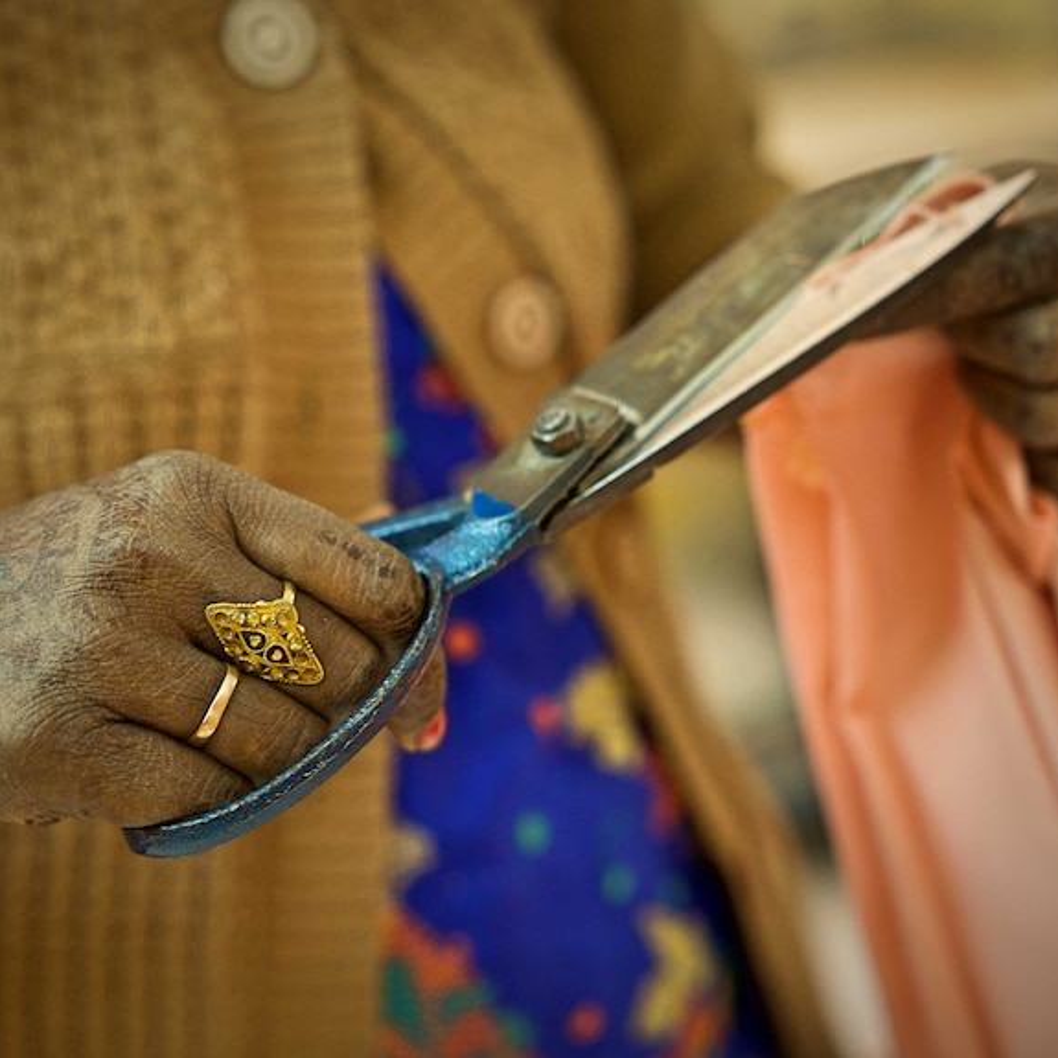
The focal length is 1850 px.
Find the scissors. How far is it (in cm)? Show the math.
Location: (641, 422)
Endpoints: (140, 849), (943, 157)
Apparent span = √((943 - 140)² + (849 - 157)²) = 1060 px
Actual span ≈ 22.5 cm
Depth = focal length · actual span / apparent span = 1850 · 22.5 / 1060 = 39.3 cm
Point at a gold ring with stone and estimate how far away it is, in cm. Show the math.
Location: (267, 639)
Endpoints: (212, 604), (321, 676)
Apparent span = √((321 - 212)² + (676 - 604)²) = 131 px
Actual span ≈ 2.4 cm
Depth = focal length · actual span / apparent span = 1850 · 2.4 / 131 = 33.9 cm
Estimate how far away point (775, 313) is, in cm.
40.8
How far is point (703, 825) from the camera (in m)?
0.57
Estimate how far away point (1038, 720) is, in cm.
49.0
